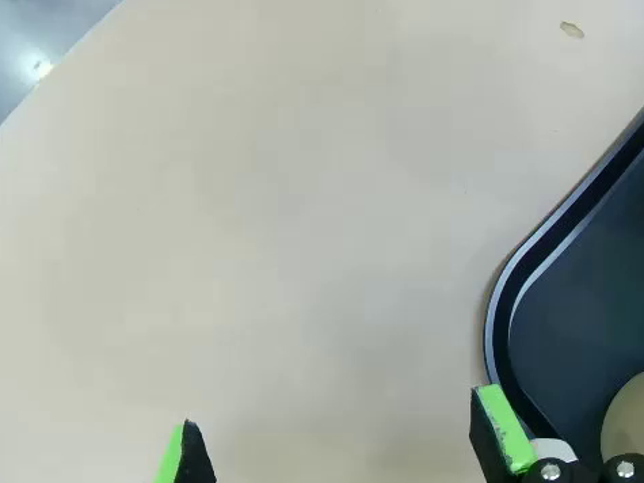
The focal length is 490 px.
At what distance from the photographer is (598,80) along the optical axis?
0.247m

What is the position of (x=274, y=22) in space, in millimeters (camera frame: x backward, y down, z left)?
(-283, -136, 28)

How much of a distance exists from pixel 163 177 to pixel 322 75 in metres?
0.109

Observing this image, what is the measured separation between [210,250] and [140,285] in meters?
0.047

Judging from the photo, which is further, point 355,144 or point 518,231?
point 355,144

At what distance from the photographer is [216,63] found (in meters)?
0.284

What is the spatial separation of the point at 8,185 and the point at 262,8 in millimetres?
211

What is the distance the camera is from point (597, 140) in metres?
0.241

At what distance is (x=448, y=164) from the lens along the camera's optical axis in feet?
0.823

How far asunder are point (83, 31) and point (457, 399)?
5.457ft

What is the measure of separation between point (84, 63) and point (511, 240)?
0.298m

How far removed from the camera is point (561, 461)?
8.7 centimetres

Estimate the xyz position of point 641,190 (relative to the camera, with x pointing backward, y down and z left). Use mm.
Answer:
(-230, -30, -176)

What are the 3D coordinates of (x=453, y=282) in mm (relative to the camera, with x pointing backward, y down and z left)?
(-240, 20, -66)

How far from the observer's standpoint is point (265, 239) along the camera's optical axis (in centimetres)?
25.8

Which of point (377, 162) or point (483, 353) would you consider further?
point (377, 162)

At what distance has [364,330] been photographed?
0.794ft

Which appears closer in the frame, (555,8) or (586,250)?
(586,250)

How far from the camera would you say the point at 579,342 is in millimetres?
222

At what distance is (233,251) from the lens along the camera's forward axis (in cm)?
25.9

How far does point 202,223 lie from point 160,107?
0.082 m
